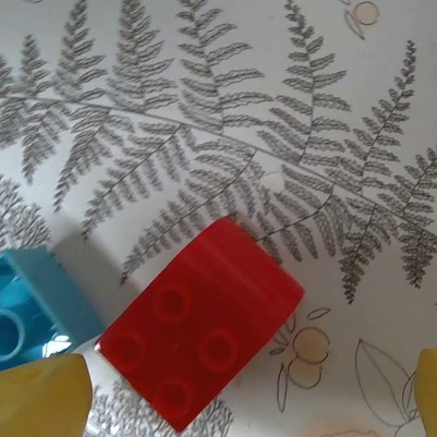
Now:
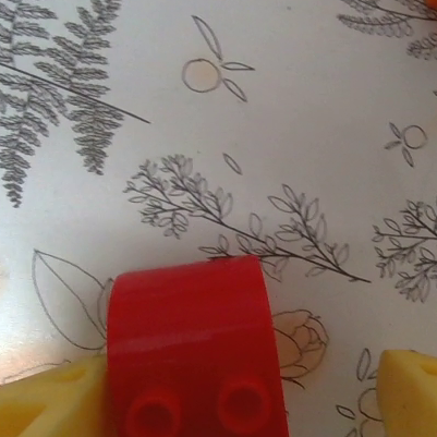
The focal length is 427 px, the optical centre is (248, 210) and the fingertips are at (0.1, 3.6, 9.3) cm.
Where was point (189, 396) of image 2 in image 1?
out of view
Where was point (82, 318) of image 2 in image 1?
[389, 400]
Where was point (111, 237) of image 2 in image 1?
[421, 338]
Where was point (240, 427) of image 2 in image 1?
out of view
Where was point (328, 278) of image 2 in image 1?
out of view
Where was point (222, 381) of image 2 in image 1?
out of view
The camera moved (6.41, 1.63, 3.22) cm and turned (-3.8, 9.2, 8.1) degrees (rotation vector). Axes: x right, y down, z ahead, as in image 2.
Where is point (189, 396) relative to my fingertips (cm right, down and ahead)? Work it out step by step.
Match in image 1: out of view, so can't triangulate
Depth by eye: about 7.5 cm
Right of the camera = (x - centre x) * depth / focal length = (189 - 248) * 7.5 / 427 = -1.0 cm
Down from the camera = (y - centre y) * depth / focal length = (396 - 210) * 7.5 / 427 = 3.3 cm
From the fingertips = (right, down, depth) - fingertips = (-1.0, 3.3, 7.5) - (0.1, 3.6, 9.3) = (-1.1, -0.3, -1.8) cm
Between the fingers? maybe
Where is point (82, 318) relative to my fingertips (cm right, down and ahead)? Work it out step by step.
Match in image 1: (389, 400)
Lens distortion: small
Corrected for the turn = (389, 400) rotated by (3.8, -9.2, -8.1) degrees = (335, 344)
Shift in x = 335 - 82 = 253 px
Pixels from centre = 335 - 248 = 87 px
Depth = (focal length * move right - pixels from centre * move ahead) / shift = (427 * 6.41 - 87 * 3.22) / 253 = (2737.07 - 280.14) / 253 = 2456.93 / 253 = 9.7 cm
Right of the camera = (x - centre x) * depth / focal length = (82 - 248) * 9.7 / 427 = -3.8 cm
Down from the camera = (y - centre y) * depth / focal length = (318 - 210) * 9.7 / 427 = 2.5 cm
From the fingertips = (right, down, depth) - fingertips = (-3.8, 2.5, 9.7) - (0.1, 3.6, 9.3) = (-3.9, -1.1, 0.4) cm
Between the fingers? maybe
